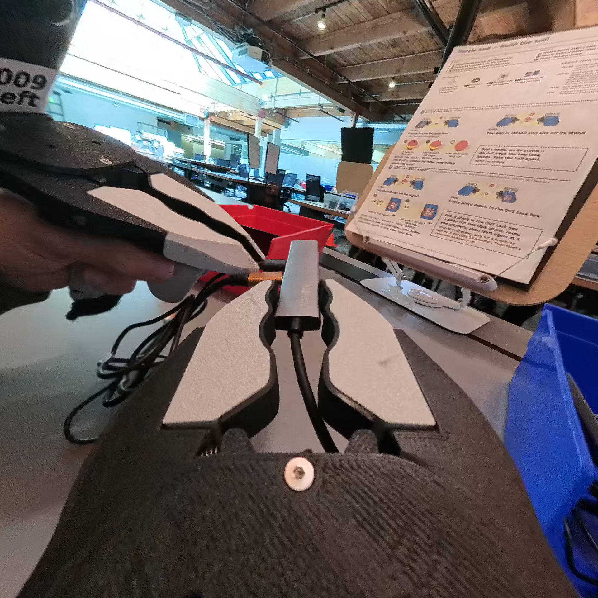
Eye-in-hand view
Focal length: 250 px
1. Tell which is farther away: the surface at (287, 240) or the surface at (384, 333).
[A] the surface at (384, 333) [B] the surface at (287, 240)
B
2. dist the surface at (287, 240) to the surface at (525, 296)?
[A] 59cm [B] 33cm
B
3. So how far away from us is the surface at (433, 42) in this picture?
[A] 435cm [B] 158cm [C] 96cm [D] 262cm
A
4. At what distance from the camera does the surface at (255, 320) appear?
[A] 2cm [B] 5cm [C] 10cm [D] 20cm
C
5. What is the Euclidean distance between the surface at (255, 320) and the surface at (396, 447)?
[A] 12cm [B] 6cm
B
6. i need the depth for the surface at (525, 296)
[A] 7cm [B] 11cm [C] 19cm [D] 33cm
D
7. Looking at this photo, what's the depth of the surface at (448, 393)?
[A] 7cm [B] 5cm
A
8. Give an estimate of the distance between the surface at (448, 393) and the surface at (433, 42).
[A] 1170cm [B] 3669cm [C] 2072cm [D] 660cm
D
